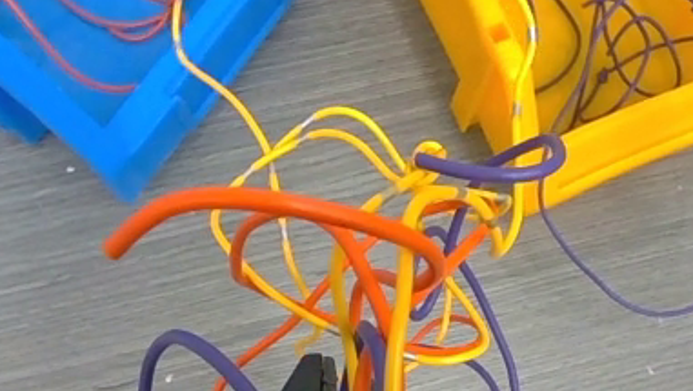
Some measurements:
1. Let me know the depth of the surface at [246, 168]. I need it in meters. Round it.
0.35 meters.
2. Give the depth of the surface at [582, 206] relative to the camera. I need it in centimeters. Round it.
35 centimeters.
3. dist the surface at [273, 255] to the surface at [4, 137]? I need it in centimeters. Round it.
13 centimeters.
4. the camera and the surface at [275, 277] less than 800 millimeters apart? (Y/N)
Y.
